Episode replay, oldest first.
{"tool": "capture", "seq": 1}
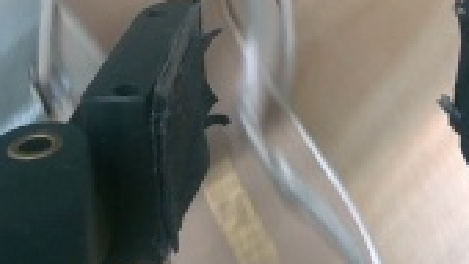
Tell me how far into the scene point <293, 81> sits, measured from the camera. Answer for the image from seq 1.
around 20.9 centimeters
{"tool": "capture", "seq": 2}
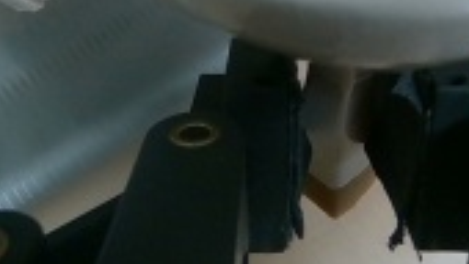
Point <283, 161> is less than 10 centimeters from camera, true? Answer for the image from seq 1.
no
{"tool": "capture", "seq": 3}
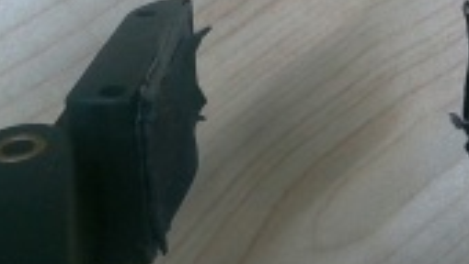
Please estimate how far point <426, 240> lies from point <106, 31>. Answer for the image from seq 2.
around 10.0 centimeters
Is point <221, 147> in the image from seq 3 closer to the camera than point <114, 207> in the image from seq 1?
no
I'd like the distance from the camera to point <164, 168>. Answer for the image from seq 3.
around 8.6 centimeters
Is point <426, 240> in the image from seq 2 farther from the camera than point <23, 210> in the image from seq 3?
yes
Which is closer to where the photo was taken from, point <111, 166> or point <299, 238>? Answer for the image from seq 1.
point <111, 166>
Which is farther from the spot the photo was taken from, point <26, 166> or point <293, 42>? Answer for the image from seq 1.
point <293, 42>
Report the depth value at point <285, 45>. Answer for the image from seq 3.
around 12.7 centimeters
